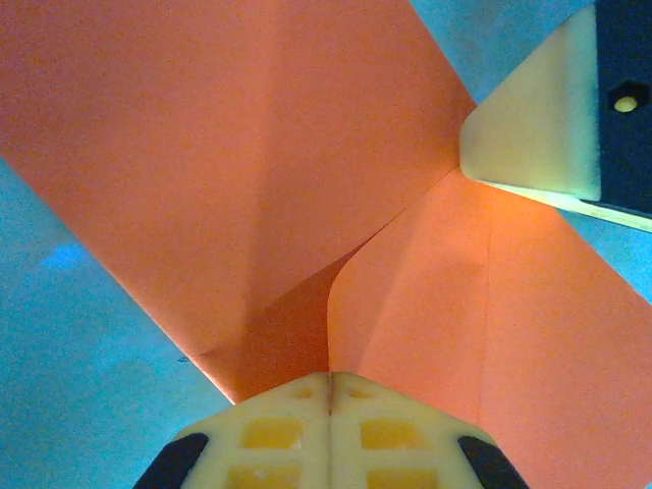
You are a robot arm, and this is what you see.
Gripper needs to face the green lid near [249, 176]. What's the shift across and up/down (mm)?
Not found
Calculate the end-effector-frame translation, excluding approach, that aligns the gripper with the brass-coloured screw near [626, 103]. [mm]
52 millimetres to the right / 60 millimetres up
